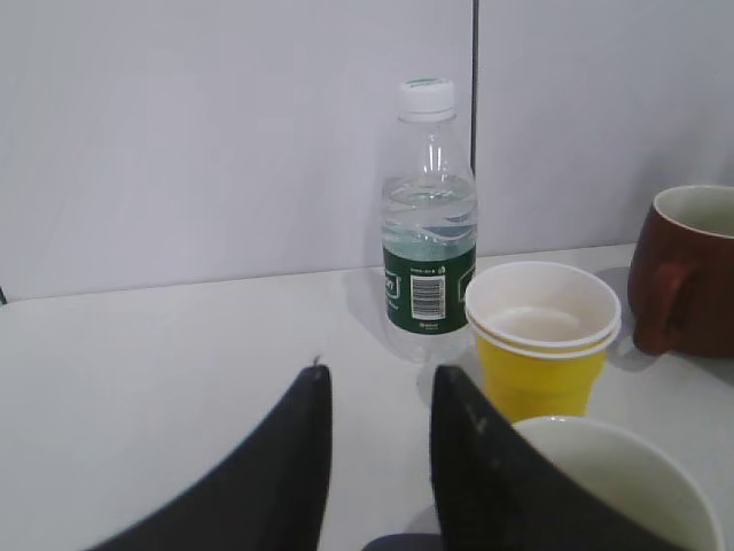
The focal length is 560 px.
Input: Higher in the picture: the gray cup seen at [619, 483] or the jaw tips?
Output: the jaw tips
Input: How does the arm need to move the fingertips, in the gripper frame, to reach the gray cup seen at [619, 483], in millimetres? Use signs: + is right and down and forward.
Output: [+86, +71, +60]
